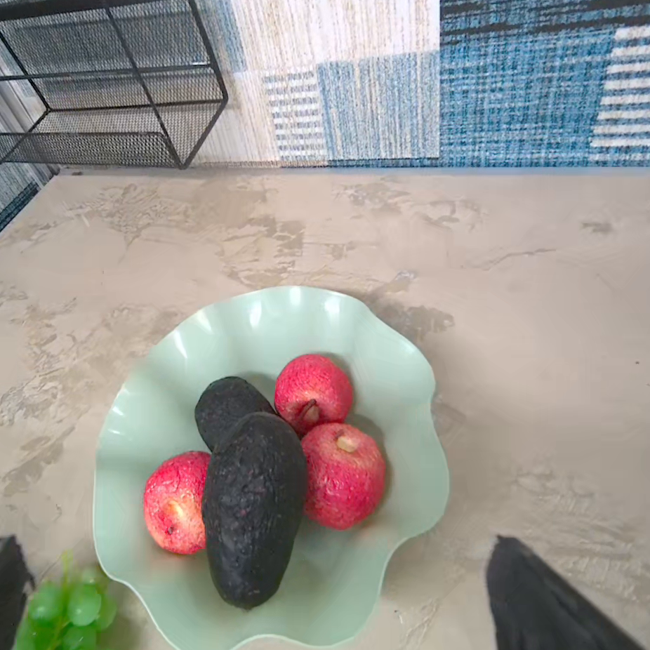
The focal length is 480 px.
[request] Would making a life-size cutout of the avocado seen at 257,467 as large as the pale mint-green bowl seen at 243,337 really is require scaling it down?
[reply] no
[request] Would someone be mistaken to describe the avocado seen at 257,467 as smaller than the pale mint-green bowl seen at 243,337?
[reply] no
